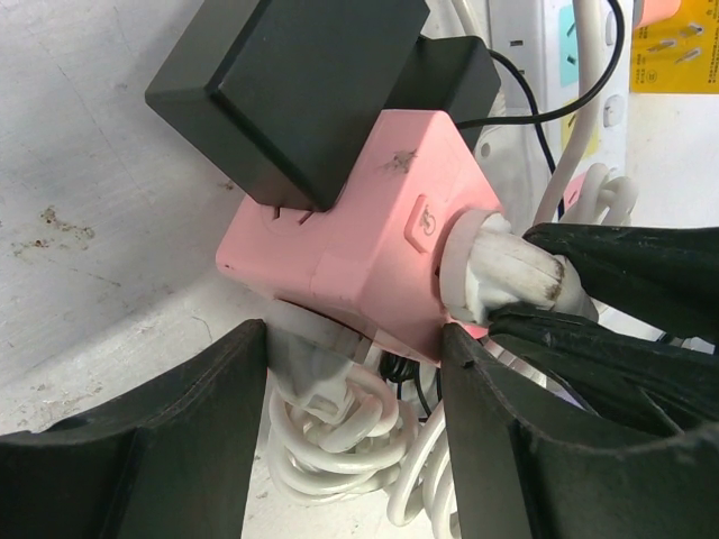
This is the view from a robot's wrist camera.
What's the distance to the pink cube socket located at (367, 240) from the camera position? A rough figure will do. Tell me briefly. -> The pink cube socket located at (367, 240) sits about 118 millimeters away.
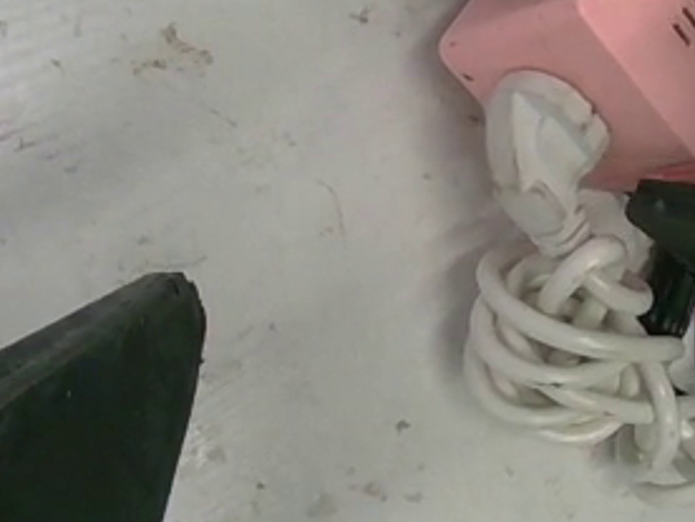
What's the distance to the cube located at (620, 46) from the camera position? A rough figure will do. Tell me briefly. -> The cube located at (620, 46) sits about 262 millimeters away.
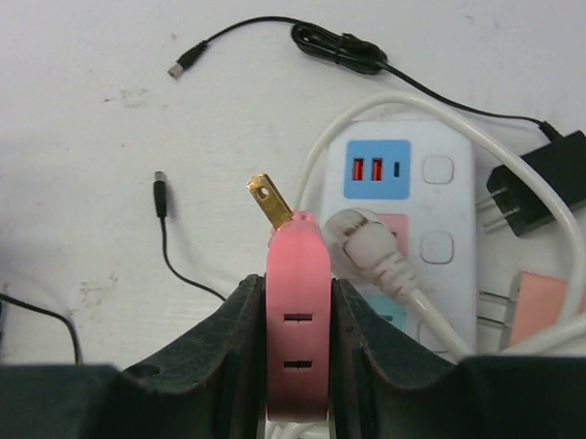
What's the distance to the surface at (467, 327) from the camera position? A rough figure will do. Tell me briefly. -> The surface at (467, 327) sits about 203 millimeters away.
